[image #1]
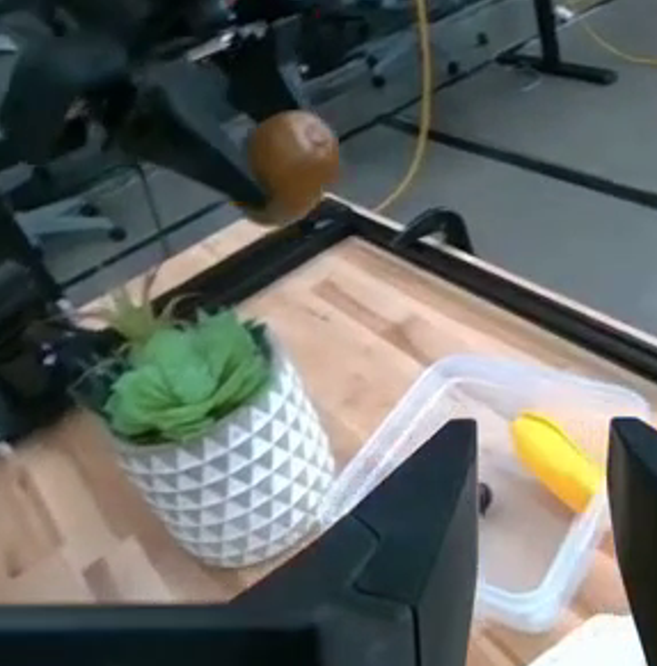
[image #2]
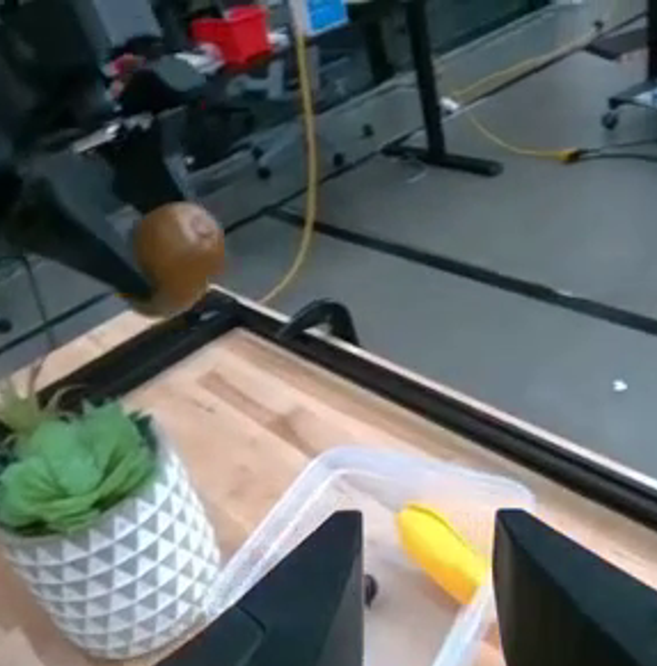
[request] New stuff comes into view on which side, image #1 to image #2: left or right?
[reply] right
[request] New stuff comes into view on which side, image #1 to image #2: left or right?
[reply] right
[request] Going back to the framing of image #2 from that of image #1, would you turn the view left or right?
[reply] right
